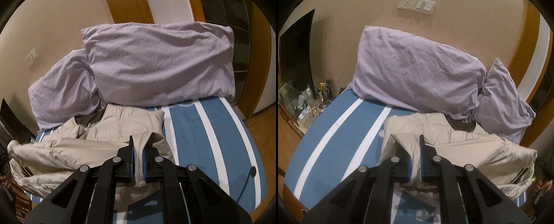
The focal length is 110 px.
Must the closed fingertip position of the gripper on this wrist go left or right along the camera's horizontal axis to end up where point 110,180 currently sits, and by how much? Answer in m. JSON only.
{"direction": "left", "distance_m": 0.020}

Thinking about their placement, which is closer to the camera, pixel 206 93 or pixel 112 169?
pixel 112 169

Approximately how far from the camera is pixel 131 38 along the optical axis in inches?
12.38

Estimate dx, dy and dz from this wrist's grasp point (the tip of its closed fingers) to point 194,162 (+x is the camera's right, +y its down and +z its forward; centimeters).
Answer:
(14.7, 9.9, 9.9)

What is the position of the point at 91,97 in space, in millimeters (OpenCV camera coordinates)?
(-218, -67, 459)

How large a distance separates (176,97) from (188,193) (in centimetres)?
37.8

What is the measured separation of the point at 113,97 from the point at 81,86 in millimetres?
168

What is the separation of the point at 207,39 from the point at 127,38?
329mm

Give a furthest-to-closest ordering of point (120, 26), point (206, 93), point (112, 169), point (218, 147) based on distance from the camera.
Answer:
point (206, 93)
point (120, 26)
point (218, 147)
point (112, 169)

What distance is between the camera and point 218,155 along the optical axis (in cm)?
21.4

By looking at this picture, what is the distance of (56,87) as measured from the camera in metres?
0.419

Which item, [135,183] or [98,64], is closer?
[135,183]

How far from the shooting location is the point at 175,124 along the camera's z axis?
13.64 inches

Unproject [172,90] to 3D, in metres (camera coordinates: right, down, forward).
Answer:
(0.131, -0.079, 0.379)

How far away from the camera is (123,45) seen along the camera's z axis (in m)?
0.332

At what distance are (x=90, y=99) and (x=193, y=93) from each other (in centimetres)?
45.3

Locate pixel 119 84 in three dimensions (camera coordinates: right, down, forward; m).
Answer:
(-0.073, -0.105, 0.404)

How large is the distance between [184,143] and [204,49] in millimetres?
368

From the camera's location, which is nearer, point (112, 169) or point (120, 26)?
point (112, 169)

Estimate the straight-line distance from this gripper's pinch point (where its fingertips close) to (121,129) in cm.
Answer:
20.1

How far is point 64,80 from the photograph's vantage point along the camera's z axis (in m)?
0.408

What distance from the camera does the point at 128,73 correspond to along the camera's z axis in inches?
14.52

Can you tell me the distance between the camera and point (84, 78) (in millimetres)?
420

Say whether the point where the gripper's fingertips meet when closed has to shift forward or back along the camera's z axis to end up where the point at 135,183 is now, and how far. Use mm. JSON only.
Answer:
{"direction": "back", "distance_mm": 46}

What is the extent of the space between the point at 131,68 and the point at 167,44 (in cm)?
16.1

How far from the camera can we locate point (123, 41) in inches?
12.76

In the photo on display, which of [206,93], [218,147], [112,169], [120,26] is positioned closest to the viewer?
[112,169]
